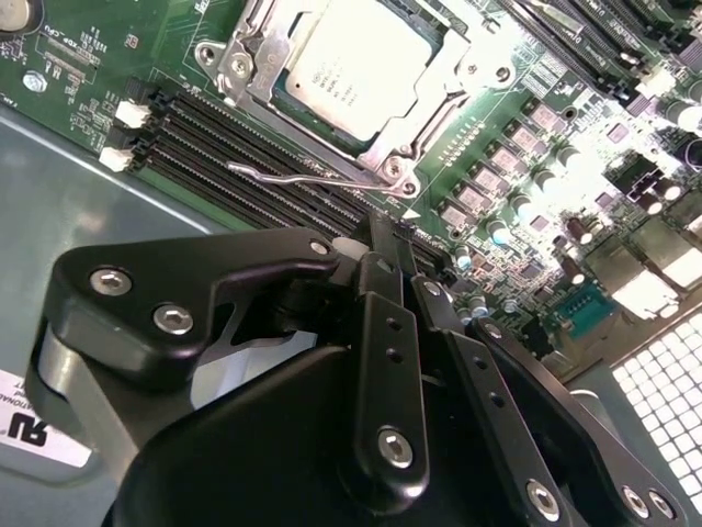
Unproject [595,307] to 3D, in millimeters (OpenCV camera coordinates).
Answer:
(118, 22, 207)

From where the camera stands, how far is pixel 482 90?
0.16 m

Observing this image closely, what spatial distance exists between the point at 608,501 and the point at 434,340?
0.145ft

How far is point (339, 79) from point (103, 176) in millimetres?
105

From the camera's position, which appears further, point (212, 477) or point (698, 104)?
point (698, 104)

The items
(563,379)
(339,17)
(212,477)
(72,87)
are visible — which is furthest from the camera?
(563,379)

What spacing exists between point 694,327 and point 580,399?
2.14 inches

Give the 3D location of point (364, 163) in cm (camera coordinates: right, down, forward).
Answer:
(0.6, -3.9, 17.3)

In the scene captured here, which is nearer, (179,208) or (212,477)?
(212,477)

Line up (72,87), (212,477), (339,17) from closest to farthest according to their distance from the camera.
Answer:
(212,477) < (339,17) < (72,87)

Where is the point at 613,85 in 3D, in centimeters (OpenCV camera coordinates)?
(9.3, -6.2, 15.2)

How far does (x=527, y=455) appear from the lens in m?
0.07

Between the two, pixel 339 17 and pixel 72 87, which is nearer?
pixel 339 17

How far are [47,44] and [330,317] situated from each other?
15.0cm

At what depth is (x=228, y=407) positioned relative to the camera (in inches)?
2.61

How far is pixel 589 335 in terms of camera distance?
8.23 inches

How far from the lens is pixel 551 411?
0.318 feet

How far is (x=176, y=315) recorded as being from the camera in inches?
2.83

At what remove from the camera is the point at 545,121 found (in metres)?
0.16

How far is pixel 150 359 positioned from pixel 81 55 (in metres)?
0.15

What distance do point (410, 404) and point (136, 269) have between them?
54 mm

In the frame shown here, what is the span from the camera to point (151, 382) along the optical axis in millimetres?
68

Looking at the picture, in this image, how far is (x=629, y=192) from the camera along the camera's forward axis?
17.3 cm
